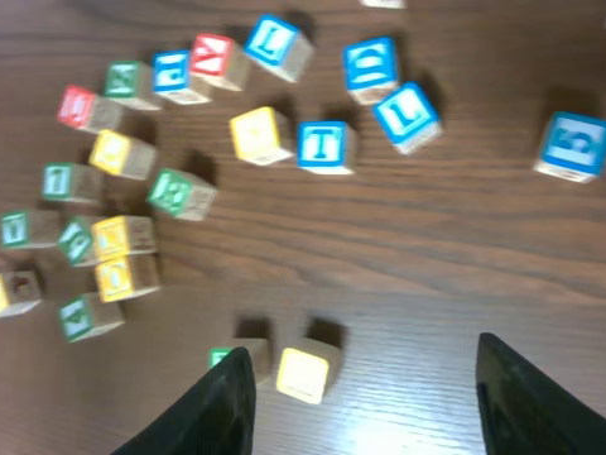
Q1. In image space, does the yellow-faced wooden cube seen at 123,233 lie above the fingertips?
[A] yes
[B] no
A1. A

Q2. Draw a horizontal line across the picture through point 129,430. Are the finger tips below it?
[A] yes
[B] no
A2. B

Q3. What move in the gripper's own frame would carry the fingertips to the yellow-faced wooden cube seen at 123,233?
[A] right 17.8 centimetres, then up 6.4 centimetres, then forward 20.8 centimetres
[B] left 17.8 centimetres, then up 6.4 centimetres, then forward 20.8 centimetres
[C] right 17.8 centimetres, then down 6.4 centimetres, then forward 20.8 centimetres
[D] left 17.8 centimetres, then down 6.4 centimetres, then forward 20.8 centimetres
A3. D

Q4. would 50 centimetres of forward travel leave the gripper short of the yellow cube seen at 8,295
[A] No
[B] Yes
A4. A

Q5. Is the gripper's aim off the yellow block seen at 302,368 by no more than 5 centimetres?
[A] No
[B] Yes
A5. A

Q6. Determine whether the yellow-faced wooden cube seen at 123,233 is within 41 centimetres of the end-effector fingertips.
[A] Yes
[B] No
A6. A

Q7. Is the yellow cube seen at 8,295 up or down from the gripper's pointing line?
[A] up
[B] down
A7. B

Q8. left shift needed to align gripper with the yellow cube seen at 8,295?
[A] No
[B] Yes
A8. B

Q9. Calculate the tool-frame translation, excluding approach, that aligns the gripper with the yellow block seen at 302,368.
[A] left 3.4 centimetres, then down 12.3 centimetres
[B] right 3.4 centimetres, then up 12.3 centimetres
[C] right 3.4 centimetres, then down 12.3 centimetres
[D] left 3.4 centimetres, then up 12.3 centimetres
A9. A

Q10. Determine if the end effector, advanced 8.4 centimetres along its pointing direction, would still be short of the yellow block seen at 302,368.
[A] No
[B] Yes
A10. B

